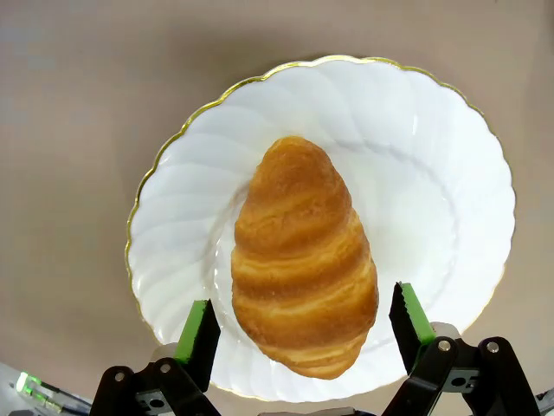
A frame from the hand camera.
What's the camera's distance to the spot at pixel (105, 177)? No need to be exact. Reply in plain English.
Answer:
The z-distance from the camera to the spot at pixel (105, 177) is 14 centimetres.
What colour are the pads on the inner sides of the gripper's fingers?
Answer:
Green
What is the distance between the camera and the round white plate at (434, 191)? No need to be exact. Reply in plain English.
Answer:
Judging by eye, the round white plate at (434, 191) is 14 centimetres from the camera.
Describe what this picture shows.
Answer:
A robot gripper with two black fingers is positioned over a golden-brown bread roll resting on a scalloped white plate.
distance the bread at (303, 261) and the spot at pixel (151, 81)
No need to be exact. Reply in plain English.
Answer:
Measured in 3D, the distance from the bread at (303, 261) to the spot at pixel (151, 81) is 10 centimetres.
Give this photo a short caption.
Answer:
Gripper reaching for a pastry
